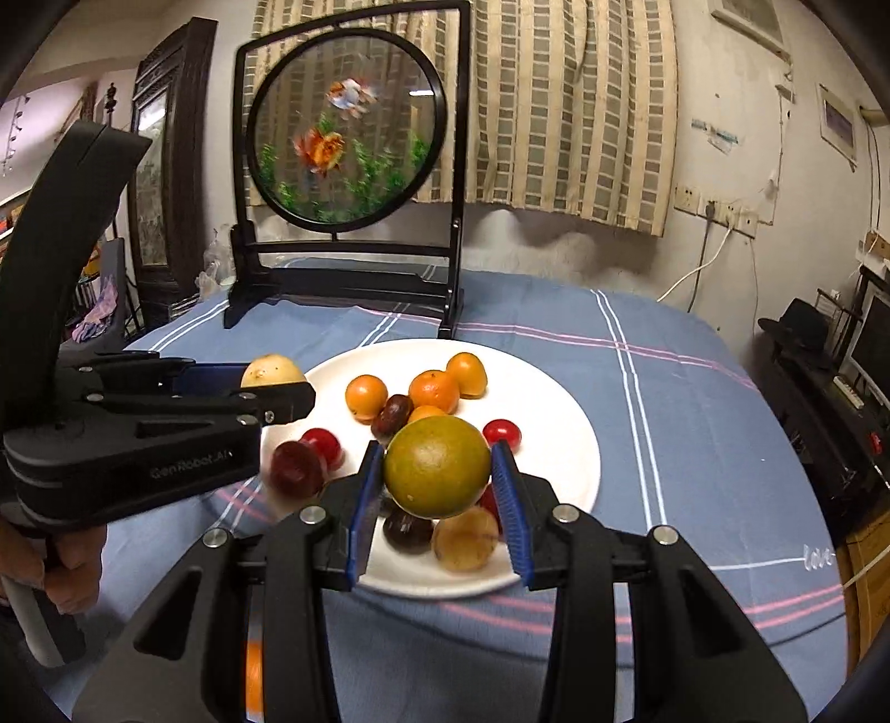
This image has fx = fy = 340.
Prompt: To bring the pale yellow fruit at (267, 370) to the white plate at (557, 450), should the robot move it toward the left or the right side of the image?
Response: right

Prompt: Which way must the yellow-green round fruit at (437, 462) move to reach the pale yellow fruit at (267, 370), left or right?
Response: left

Prompt: In the wrist camera image, does the orange at (434, 387) need to be moved right or left to be at the pale yellow fruit at (267, 370)?
Response: left

Prompt: Thinking about the yellow-green round fruit at (437, 462), would the orange at (434, 387) need to go farther away from the camera or closer to the camera to end up in the same spot?
Response: closer

Prompt: The orange at (434, 387) doesn't move, so does the pale yellow fruit at (267, 370) have to travel farther from the camera or closer to the camera to get to it?
Response: farther

Prompt: is the yellow-green round fruit at (437, 462) narrow enough for a gripper opening of 5.4 cm?
Response: yep

